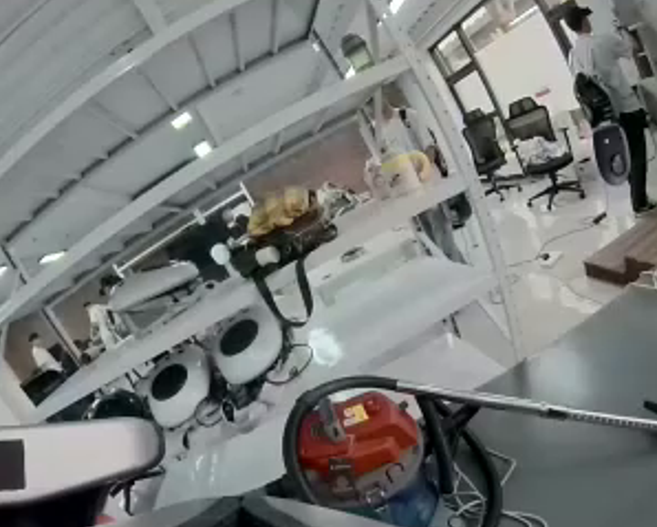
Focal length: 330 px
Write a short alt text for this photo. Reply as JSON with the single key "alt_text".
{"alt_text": "Tilted view of a workspace with a red vacuum cleaner, white metal shelves holding equipment, and office chairs in the background"}
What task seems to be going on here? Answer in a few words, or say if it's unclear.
Unclear; possibly vacuum cleaning
Would you say pixel <104, 29> or the point at <369, 446> is farther from the camera?
pixel <104, 29>
depth of pixel <252, 228>
(in centimeters)
110 cm
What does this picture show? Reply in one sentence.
A tilted view of a bright indoor workspace shows a red canister machine with a black hose in front of white shelves of equipment, with people and black office chairs further back.
